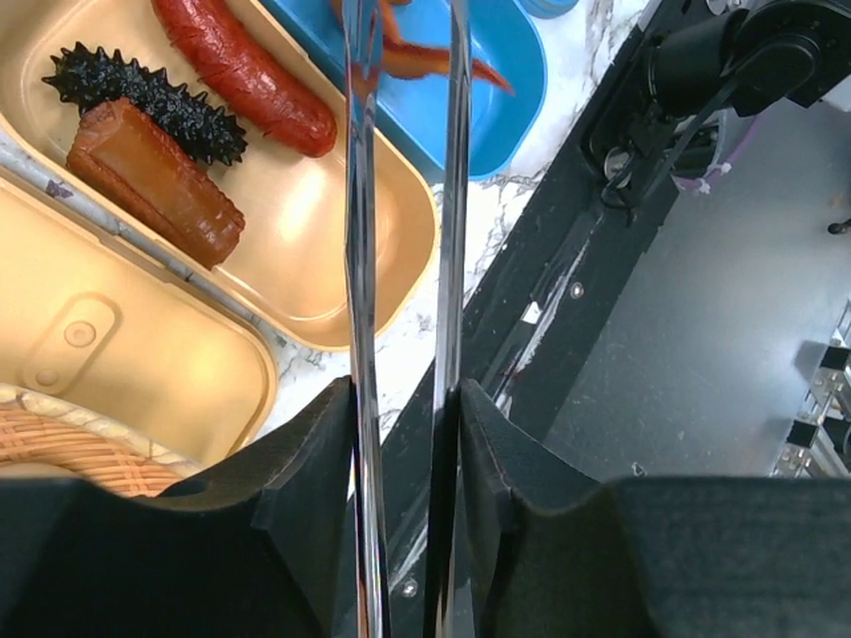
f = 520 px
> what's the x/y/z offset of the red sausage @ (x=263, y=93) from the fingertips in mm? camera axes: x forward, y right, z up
(78, -66, 120)
